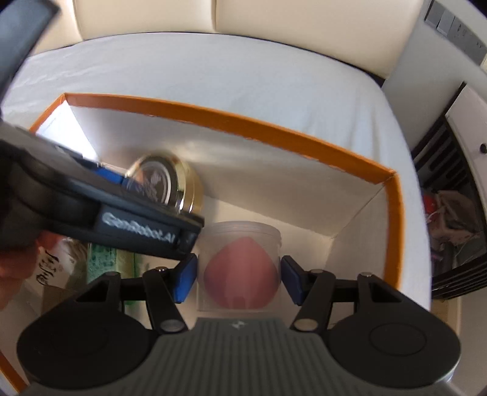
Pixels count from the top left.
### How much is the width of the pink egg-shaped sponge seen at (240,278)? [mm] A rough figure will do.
38 mm

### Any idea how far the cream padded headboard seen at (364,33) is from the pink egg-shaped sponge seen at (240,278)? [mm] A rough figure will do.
560 mm

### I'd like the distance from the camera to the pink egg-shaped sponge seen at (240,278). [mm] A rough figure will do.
114 mm

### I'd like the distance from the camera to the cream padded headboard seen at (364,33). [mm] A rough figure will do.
348 mm

